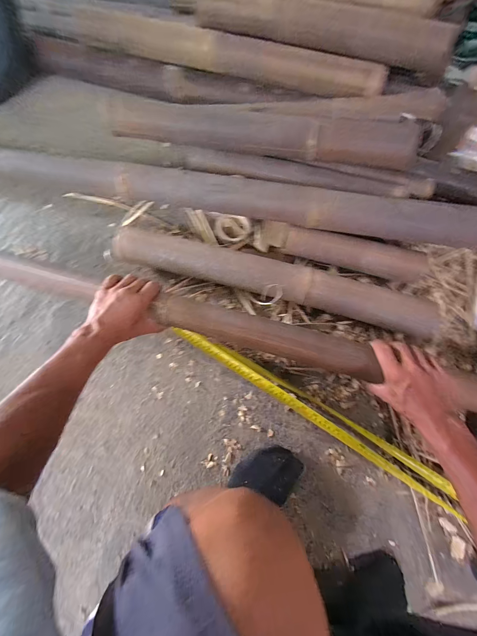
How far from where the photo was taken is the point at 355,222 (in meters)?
0.52

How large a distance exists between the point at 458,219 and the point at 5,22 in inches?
47.48

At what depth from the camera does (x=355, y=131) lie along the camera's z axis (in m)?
0.54

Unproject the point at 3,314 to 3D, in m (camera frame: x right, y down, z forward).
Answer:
(-0.564, -0.007, 0.633)

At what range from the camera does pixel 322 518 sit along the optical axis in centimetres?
50.0

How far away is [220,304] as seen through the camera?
24.24 inches

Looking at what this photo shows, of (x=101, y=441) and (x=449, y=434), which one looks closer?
(x=449, y=434)

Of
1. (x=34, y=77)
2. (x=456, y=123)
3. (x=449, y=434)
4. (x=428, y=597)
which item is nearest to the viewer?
(x=449, y=434)

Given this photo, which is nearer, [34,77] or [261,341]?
[261,341]

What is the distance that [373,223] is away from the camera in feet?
1.69

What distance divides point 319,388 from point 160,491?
14.96 inches

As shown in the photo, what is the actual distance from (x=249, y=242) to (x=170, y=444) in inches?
18.48

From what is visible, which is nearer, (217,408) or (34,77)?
(217,408)

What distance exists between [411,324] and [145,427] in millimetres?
571

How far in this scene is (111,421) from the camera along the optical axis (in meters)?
0.56

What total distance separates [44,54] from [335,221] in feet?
3.15

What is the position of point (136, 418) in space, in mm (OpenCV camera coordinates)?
(-217, 214, 561)

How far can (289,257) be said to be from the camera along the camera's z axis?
24.28 inches

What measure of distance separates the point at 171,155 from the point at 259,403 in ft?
2.23

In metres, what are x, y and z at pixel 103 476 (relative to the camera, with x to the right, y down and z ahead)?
(-0.275, 0.322, 0.536)

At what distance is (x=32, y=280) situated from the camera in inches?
20.81

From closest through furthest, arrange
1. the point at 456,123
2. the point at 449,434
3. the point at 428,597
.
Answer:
1. the point at 449,434
2. the point at 428,597
3. the point at 456,123

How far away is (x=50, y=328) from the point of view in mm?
622
